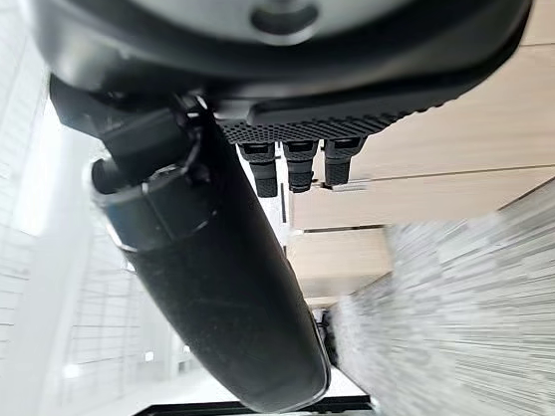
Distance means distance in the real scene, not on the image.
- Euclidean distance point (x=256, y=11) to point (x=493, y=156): 0.84m.
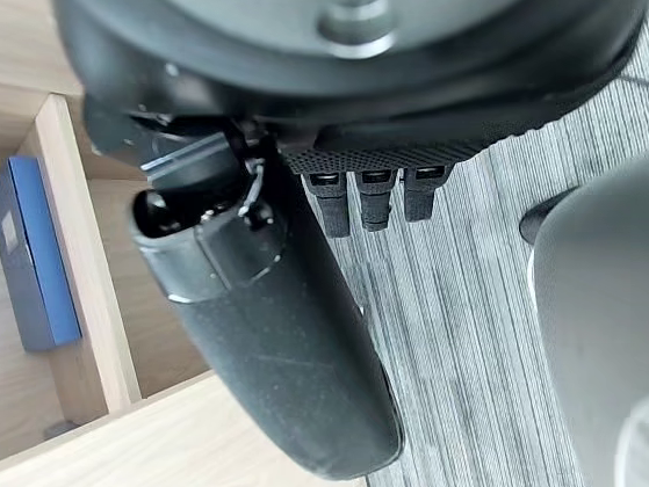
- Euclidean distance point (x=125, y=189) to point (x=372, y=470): 0.78m.
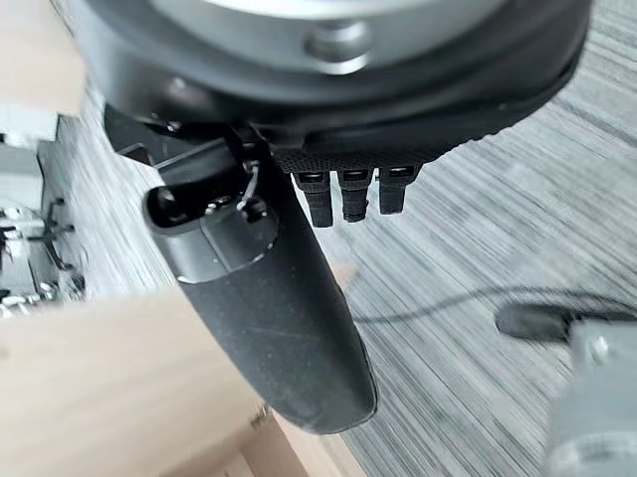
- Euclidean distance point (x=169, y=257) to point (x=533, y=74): 0.07m.
